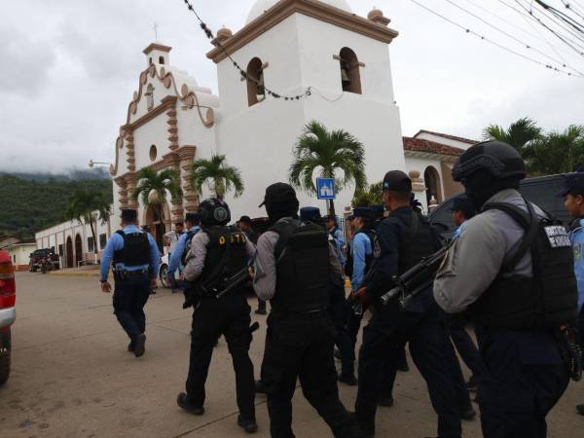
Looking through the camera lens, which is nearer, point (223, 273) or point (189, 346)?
point (223, 273)

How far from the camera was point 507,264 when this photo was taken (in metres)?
1.78

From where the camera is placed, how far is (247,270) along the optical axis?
362cm

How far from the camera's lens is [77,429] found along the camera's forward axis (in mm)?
3555

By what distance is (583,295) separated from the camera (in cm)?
314

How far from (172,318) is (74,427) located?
447 cm

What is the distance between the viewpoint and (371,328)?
3.07m

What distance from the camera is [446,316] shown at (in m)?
2.23

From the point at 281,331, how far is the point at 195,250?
1.29m

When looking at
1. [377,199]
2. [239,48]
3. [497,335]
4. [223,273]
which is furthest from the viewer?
[239,48]

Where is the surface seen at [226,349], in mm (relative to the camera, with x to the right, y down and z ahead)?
(-830, 1654, 5688)

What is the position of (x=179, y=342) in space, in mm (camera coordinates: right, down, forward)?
(-1561, 1710, 6254)

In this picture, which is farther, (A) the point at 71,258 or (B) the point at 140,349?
(A) the point at 71,258

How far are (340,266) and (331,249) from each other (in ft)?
0.61

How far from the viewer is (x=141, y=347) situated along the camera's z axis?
5414 mm

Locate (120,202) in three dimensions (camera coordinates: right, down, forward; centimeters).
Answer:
(-991, -93, 2598)

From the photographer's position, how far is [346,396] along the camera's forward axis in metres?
3.96

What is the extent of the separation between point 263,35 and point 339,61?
300 centimetres

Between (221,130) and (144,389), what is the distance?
15.6 m

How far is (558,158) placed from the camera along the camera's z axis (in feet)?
50.4

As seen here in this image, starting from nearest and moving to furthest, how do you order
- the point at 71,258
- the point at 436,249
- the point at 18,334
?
1. the point at 436,249
2. the point at 18,334
3. the point at 71,258

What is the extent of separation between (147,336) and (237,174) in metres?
11.1
